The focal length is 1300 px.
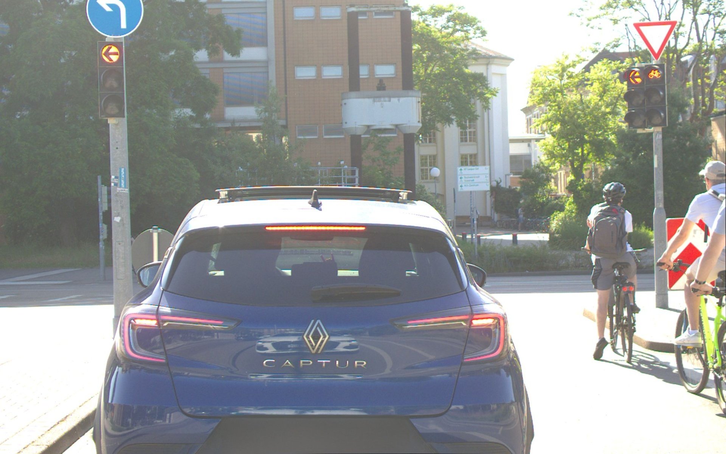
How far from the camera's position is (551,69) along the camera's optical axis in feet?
258

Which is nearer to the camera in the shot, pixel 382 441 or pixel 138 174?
pixel 382 441

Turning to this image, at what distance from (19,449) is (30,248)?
1952 inches

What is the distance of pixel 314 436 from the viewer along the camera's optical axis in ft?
16.1

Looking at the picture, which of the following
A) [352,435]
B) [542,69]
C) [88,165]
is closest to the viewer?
[352,435]

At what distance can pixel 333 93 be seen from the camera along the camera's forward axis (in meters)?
79.5

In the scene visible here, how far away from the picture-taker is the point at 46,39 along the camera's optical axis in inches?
1973

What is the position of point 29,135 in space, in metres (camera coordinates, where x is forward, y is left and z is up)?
(50.46, 12.90, 3.37)

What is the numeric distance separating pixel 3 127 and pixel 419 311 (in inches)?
1873

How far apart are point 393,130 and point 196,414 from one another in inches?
2485

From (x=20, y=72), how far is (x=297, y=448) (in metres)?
48.5

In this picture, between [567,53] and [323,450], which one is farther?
[567,53]

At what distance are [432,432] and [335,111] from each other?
75.0 m

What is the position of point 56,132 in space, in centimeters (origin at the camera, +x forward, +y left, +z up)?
(5118, 1202, 354)

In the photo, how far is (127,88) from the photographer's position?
6458 centimetres

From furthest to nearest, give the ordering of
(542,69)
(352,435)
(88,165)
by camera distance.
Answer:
(542,69), (88,165), (352,435)

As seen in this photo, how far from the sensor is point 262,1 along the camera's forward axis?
261 feet

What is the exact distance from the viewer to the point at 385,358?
4.89 m

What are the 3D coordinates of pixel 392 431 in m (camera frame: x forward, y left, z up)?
(4.84, -0.12, -0.78)

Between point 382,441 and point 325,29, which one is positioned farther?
point 325,29

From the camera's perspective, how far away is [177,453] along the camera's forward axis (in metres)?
4.83

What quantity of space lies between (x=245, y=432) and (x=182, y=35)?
51689mm

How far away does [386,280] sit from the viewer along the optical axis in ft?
16.2
